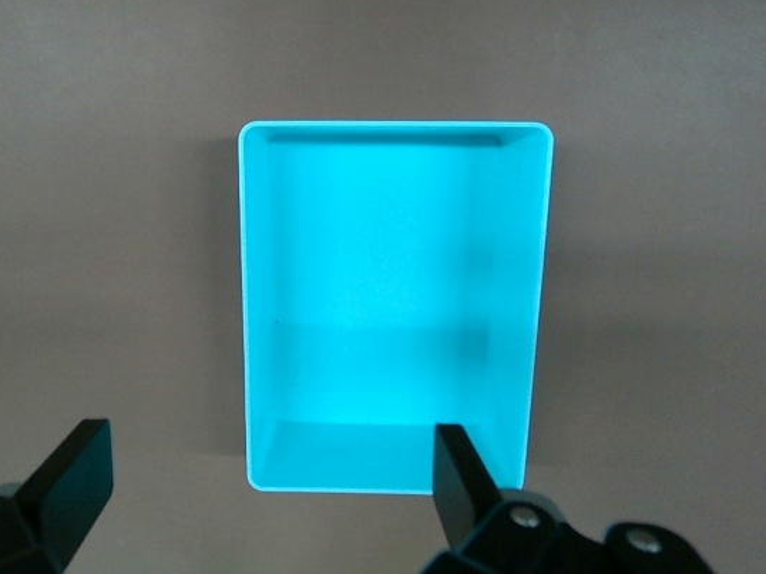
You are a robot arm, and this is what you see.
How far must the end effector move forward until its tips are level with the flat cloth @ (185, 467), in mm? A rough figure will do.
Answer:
not in the image
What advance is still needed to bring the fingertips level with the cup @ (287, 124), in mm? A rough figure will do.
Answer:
no cup in this image
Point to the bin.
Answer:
(396, 262)
